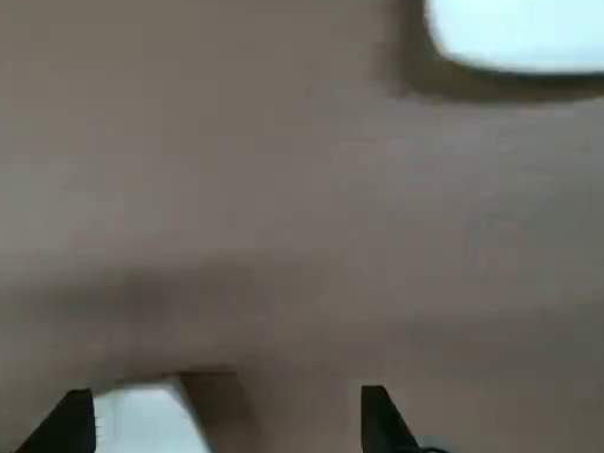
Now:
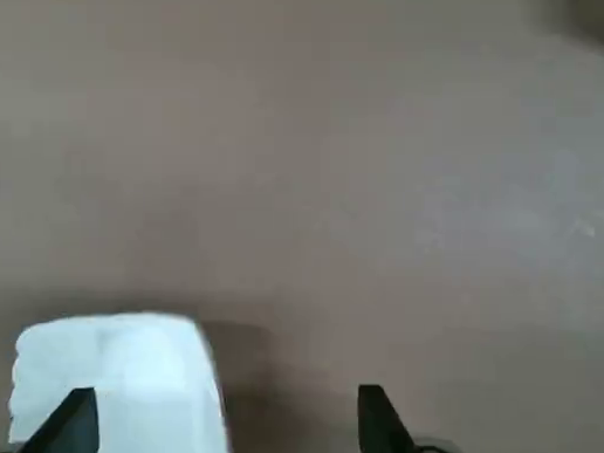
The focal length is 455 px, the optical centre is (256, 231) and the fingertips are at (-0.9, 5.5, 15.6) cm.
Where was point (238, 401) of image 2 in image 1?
[226, 416]
